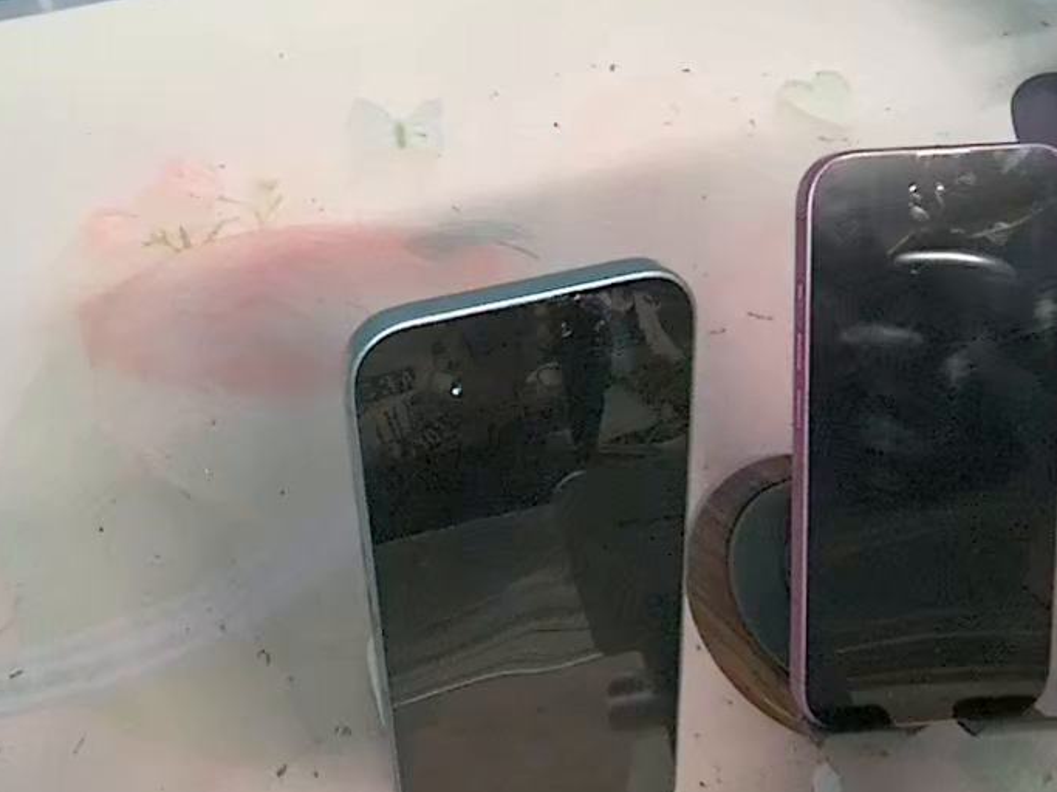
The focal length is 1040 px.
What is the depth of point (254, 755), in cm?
30.9
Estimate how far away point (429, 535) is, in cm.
20.7
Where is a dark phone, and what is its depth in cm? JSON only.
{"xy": [932, 254], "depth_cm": 26.3}
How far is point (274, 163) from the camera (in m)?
0.43
